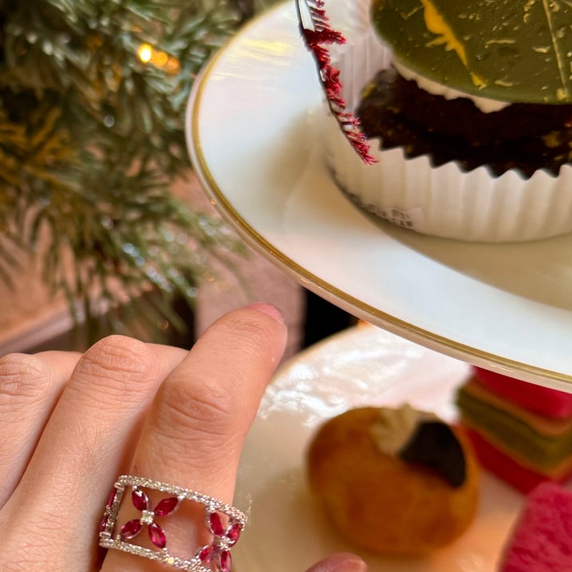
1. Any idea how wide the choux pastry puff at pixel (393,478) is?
4.1 centimetres
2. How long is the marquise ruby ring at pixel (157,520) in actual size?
2.0 centimetres
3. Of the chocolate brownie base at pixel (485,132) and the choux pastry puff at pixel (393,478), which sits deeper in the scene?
the choux pastry puff
